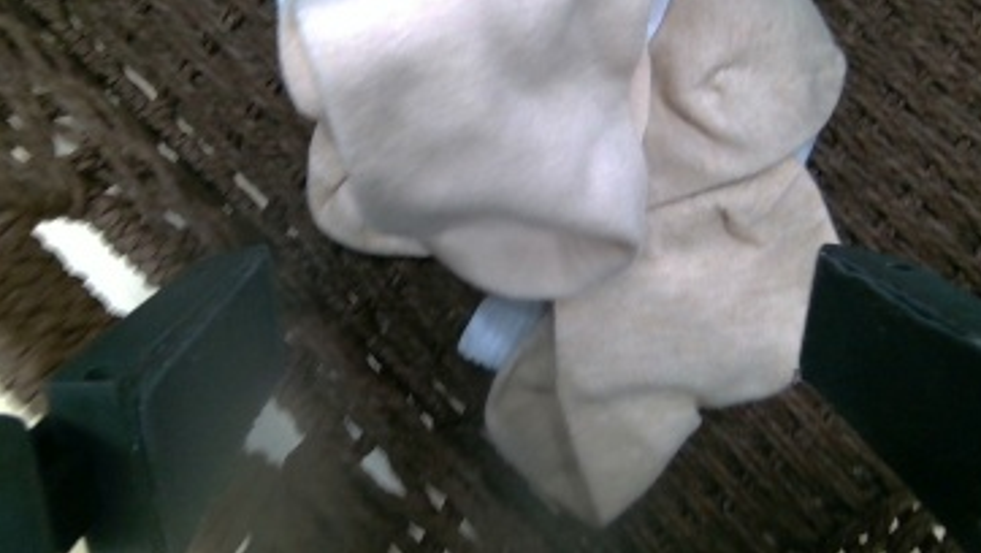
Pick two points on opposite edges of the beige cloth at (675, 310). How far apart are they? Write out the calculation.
Real size ≈ 15.7 cm
Edges: (581, 516), (814, 9)
Size in pixels = sqrt((814 - 581)^2 + (516 - 9)^2) = 558 px
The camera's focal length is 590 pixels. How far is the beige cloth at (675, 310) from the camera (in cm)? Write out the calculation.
Depth = focal length * real size / size in pixels = 590 * 15.7 / 558 = 16.6 cm
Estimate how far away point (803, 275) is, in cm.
16.4
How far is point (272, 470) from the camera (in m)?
0.124
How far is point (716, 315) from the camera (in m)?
0.165
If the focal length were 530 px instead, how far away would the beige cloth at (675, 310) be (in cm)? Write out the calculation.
Depth = focal length * real size / size in pixels = 530 * 15.7 / 558 = 14.9 cm
